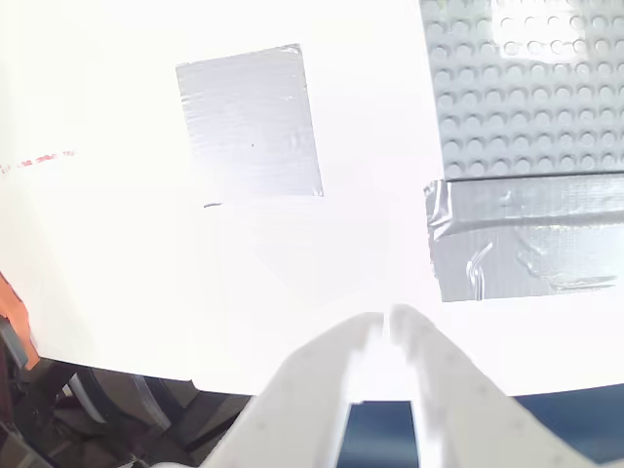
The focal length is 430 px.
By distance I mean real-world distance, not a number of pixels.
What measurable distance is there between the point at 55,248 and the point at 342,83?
21.3 centimetres

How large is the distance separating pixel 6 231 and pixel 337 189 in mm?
246

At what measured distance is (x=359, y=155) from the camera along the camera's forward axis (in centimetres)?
18.9

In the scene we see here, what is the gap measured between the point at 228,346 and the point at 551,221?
0.610 ft

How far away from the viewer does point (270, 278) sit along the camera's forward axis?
216 mm

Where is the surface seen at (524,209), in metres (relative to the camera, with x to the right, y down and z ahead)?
(0.083, 0.002, 0.184)

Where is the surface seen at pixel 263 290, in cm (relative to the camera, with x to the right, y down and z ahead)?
(-4.1, 4.4, 21.9)

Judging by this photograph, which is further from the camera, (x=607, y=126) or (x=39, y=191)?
(x=39, y=191)

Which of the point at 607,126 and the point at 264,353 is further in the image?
the point at 264,353

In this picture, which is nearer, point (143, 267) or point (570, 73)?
point (570, 73)

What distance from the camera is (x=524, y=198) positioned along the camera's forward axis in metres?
0.183

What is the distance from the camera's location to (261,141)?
0.194m

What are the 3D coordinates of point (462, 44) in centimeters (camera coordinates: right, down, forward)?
(5.0, -6.7, 16.6)

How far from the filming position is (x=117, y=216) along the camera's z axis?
22.1 centimetres

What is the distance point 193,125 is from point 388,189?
0.098 metres

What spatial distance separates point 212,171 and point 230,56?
0.185 feet

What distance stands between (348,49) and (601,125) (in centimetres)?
11.7

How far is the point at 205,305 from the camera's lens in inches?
8.99

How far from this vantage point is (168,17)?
0.597 feet

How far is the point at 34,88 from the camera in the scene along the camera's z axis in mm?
207

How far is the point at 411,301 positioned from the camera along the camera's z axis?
0.682ft
